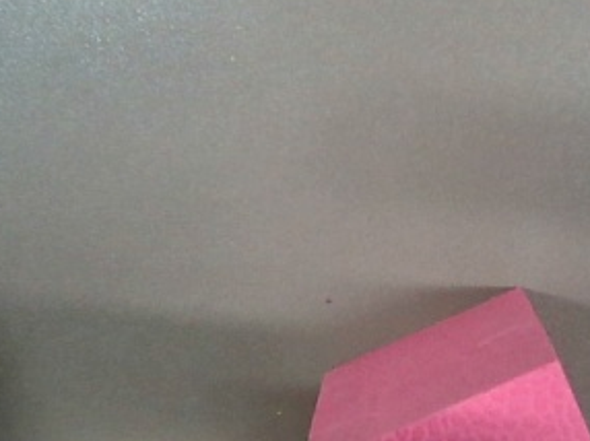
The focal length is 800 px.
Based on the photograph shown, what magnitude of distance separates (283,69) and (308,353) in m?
0.079

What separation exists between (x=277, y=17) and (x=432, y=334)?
0.307ft

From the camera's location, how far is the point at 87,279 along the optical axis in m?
0.232

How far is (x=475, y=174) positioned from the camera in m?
0.213

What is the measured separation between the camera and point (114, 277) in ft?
0.759

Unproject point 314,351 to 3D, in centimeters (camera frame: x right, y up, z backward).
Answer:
(0.6, -3.7, -22.8)

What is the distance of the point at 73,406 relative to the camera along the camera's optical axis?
9.47 inches

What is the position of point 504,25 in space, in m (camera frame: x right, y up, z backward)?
(0.055, 0.051, -0.205)

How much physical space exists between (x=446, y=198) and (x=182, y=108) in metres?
0.074

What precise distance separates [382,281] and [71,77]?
0.323 ft

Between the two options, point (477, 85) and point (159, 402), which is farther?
point (159, 402)

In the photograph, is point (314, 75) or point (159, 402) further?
point (159, 402)

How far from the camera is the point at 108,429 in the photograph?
24.0 cm

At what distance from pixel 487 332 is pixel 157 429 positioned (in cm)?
10.2

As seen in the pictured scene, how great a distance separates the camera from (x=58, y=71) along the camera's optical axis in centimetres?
22.2

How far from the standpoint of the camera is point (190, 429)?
23.7 centimetres

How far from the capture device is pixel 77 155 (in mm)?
226

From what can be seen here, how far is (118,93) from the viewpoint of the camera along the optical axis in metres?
0.221

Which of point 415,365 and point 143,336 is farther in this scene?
point 143,336

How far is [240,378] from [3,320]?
68 millimetres

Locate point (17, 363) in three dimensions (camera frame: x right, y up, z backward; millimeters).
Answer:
(-78, -41, -240)
